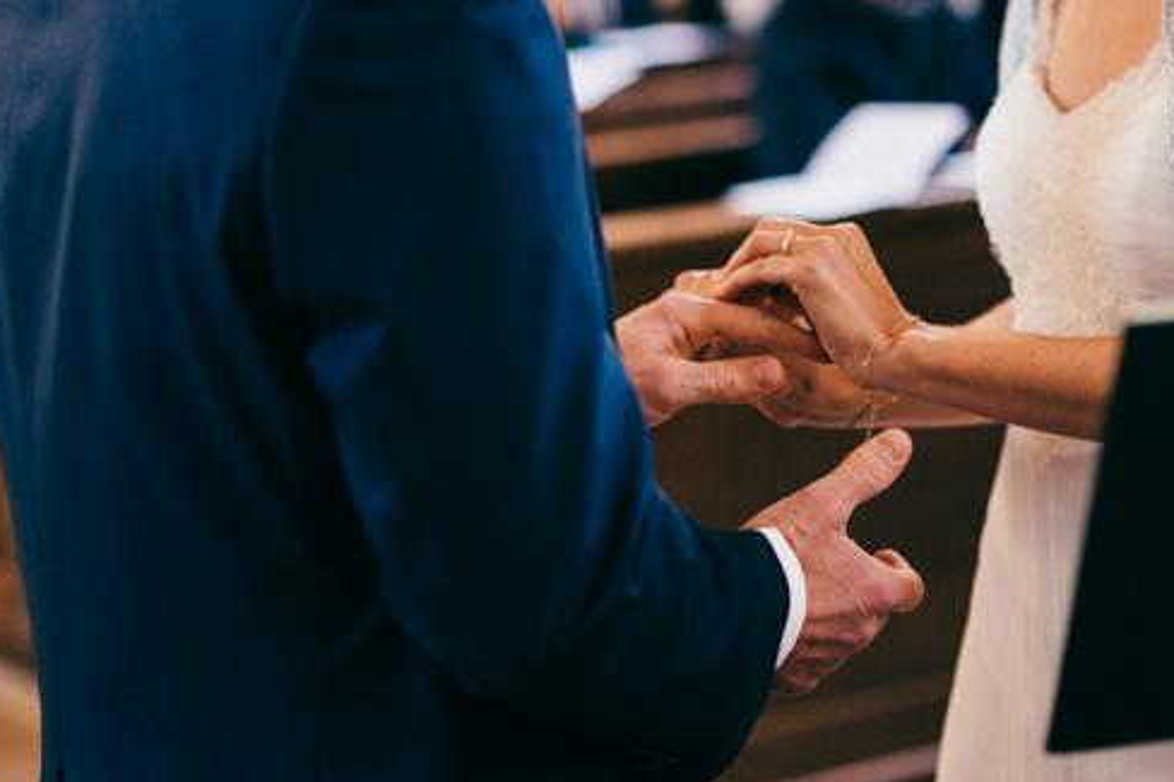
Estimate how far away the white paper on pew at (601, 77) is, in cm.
546.7
